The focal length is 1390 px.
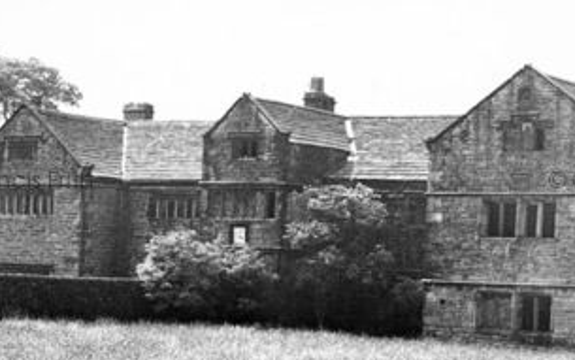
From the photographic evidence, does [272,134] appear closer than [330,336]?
No

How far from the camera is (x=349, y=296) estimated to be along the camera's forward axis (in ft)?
160

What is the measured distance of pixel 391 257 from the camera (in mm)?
48108

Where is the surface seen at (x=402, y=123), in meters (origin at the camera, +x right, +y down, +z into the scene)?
(4.63, -2.28, 55.75)

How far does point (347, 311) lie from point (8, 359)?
21.5 metres

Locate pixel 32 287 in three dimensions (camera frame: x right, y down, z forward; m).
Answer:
(-8.89, 3.76, 48.70)

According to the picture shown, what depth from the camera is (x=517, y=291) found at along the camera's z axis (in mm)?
45008

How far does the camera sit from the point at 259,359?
31.0 meters

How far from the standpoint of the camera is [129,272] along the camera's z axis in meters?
57.1

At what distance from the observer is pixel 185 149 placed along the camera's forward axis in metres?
58.2

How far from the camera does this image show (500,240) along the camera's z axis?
45.6 m

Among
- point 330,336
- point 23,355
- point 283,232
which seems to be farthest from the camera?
point 283,232

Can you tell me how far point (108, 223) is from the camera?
56.9 m

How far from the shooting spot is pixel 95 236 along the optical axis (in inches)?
2215

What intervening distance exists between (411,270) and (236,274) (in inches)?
250

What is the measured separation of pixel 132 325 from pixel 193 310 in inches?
179

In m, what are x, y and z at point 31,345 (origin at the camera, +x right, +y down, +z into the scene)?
(-6.10, 3.95, 33.19)

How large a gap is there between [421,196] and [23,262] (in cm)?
1727

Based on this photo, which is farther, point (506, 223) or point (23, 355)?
point (506, 223)

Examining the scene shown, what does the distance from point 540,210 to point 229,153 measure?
44.2ft

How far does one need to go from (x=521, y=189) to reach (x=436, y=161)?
345cm

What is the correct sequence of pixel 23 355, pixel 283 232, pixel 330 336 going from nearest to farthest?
pixel 23 355 < pixel 330 336 < pixel 283 232
